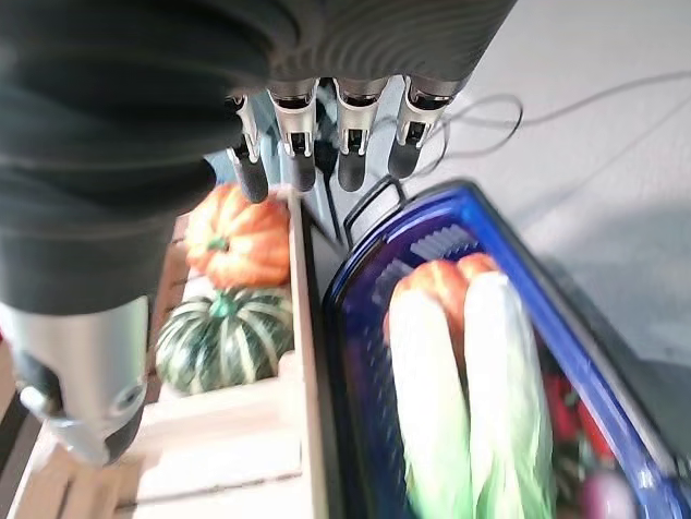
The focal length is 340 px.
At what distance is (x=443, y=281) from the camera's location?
51.6cm

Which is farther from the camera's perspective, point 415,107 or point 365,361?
point 365,361

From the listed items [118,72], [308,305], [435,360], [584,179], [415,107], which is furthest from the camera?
[584,179]

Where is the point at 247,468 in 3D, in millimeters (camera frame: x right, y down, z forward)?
(-145, 311, 493)

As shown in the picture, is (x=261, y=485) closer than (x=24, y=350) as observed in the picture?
No

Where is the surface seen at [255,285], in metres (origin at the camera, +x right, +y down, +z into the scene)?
(-0.151, 0.043, 0.567)

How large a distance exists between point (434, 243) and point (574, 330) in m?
0.259

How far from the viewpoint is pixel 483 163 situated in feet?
3.357

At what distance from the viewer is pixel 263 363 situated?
0.452 m

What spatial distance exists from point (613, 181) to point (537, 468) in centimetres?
63.1

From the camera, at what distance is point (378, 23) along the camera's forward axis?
0.073m

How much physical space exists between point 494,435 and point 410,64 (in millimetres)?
395

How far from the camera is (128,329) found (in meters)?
0.067

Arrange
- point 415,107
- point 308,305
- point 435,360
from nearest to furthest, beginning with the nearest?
point 415,107
point 435,360
point 308,305

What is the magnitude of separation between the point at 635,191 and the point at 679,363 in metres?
0.330

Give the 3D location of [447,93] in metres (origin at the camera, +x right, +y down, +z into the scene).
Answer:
(0.032, -0.053, 0.115)

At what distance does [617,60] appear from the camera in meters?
0.841

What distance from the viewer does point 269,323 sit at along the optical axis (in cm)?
50.3

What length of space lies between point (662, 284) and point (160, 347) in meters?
0.805

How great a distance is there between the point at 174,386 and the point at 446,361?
35.6 centimetres

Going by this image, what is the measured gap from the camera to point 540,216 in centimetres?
81.9

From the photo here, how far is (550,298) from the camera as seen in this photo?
1.205ft
